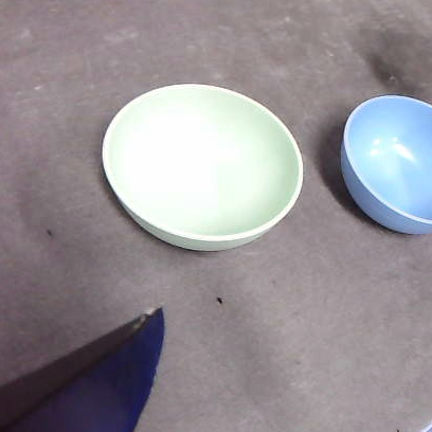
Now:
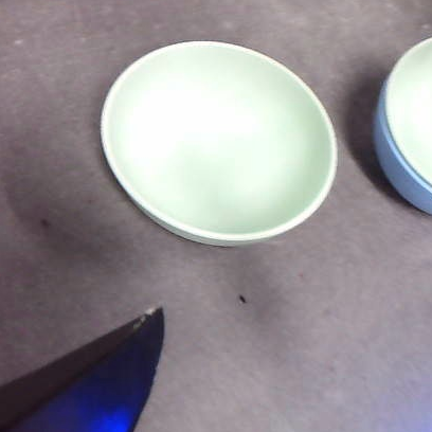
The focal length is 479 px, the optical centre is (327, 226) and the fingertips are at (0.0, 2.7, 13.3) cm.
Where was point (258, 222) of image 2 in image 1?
[237, 227]
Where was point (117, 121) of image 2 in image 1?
[115, 146]
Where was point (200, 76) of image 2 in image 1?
[189, 113]
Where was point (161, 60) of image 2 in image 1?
[156, 98]
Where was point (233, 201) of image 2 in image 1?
[215, 212]
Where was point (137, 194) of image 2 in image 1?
[131, 205]
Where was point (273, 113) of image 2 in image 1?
[252, 144]
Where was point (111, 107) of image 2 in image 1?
[111, 136]
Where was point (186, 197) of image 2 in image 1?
[174, 212]
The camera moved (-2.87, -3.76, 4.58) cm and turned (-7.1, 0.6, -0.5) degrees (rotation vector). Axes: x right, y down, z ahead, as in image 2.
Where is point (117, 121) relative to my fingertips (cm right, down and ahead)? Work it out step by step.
Same point in image 1: (115, 146)
Lens distortion: small
Corrected for the turn = (115, 146) rotated by (7.1, -0.6, 0.5) degrees = (104, 81)
Shift in y = 81 − 121 = -40 px
Pixels from centre = 81 − 226 = -145 px
Depth = (focal length × move down − pixels from centre × move ahead) / shift = (479 × (-3.76) − (-145) × 4.58) / (-40) = (-1801.04 − (-664.1)) / (-40) = -1136.94 / (-40) = 28.4 cm
Right of the camera = (x − centre x) × depth / focal length = (117 − 327) × 28.4 / 479 = -12.5 cm
Down from the camera = (y − centre y) × depth / focal length = (121 − 226) × 28.4 / 479 = -6.2 cm
Offset = (right, down, depth) − fingertips = (-12.5, -6.2, 28.4) − (0.0, 2.7, 13.3) = (-12.5, -8.9, 15.1) cm
Between the fingers? no
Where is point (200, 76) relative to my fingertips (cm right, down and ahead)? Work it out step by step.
Same point in image 1: (189, 113)
Lens distortion: small
Corrected for the turn = (189, 113) rotated by (7.1, -0.6, 0.5) degrees = (179, 46)
Shift in y = 46 − 76 = -30 px
Pixels from centre = 46 − 226 = -180 px
Depth = (focal length × move down − pixels from centre × move ahead) / shift = (479 × (-3.76) − (-180) × 4.58) / (-30) = (-1801.04 − (-824.4)) / (-30) = -976.64 / (-30) = 32.6 cm
Right of the camera = (x − centre x) × depth / focal length = (200 − 327) × 32.6 / 479 = -8.6 cm
Down from the camera = (y − centre y) × depth / focal length = (76 − 226) × 32.6 / 479 = -10.2 cm
Offset = (right, down, depth) − fingertips = (-8.6, -10.2, 32.6) − (0.0, 2.7, 13.3) = (-8.6, -12.9, 19.3) cm
Between the fingers? no
